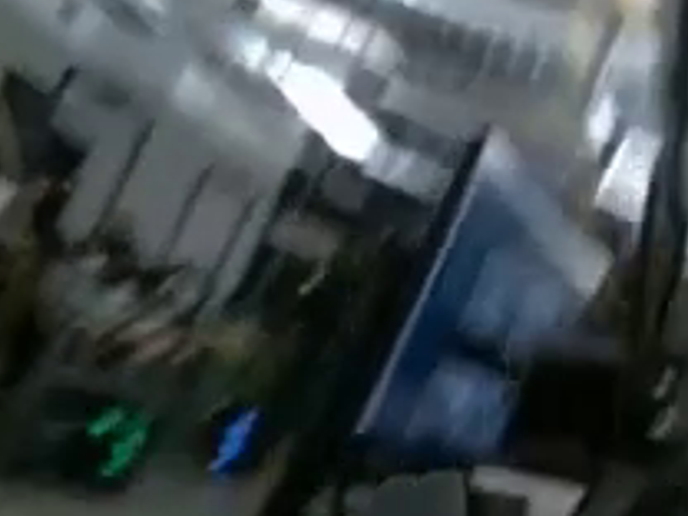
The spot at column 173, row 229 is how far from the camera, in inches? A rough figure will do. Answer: About 195 inches.
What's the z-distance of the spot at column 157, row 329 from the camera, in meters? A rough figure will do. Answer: About 4.95 meters.
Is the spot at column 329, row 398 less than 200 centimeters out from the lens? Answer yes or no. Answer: Yes.
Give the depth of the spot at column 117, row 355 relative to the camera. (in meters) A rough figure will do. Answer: About 4.92 meters.
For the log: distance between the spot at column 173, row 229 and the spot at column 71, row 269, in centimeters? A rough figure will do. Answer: About 47 centimeters.
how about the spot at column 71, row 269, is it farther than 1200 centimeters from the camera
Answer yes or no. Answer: No.
